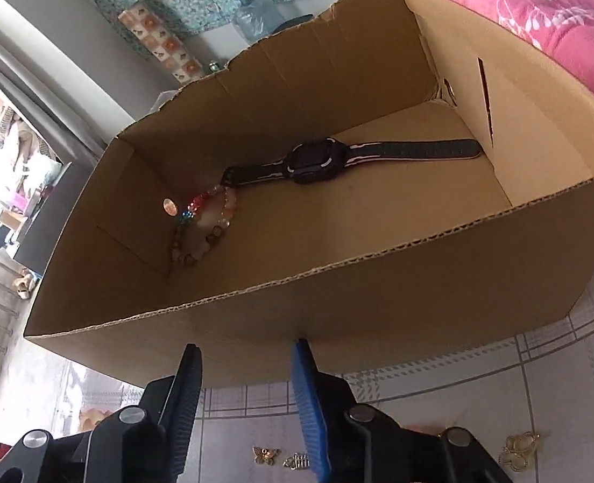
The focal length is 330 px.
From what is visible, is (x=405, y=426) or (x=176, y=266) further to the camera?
(x=176, y=266)

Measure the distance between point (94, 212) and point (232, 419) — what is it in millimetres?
191

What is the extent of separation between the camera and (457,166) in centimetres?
21.7

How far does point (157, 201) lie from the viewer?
30.2cm

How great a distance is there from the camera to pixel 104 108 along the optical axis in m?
1.514

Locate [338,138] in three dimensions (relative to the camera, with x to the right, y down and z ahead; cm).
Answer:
(4.0, -9.5, 29.6)

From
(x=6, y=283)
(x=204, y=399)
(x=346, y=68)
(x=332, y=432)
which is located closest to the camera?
(x=332, y=432)

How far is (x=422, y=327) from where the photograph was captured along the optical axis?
0.400 ft

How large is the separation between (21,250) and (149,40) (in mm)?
1376

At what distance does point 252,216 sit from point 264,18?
1.813m

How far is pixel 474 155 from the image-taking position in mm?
211

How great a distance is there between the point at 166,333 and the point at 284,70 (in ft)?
0.756

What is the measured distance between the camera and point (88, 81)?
135.8cm

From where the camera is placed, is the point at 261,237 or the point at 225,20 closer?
the point at 261,237

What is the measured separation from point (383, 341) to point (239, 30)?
2028 millimetres

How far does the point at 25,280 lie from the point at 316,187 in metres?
2.599

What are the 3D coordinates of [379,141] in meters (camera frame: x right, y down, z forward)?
(0.069, -0.081, 0.257)

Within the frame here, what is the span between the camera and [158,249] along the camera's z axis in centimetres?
28.5

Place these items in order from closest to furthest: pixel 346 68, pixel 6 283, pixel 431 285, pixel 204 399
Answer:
pixel 431 285 < pixel 204 399 < pixel 346 68 < pixel 6 283

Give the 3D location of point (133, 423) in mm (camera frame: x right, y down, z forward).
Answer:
(-40, 45, 67)

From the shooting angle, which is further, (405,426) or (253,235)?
(253,235)

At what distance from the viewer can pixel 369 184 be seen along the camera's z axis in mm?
246

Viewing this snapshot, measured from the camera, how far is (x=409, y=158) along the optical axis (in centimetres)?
23.7
